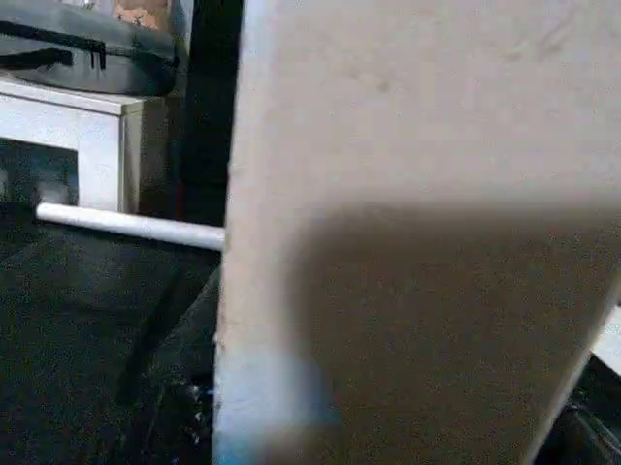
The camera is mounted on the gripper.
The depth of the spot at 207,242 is 56 cm.
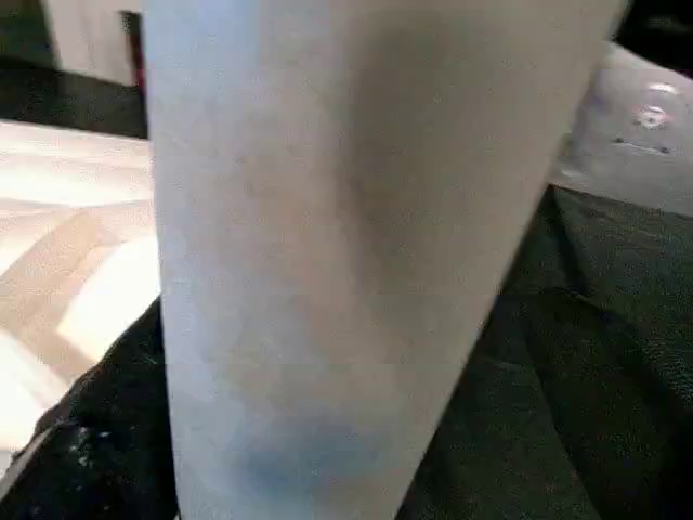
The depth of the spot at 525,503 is 24 cm.
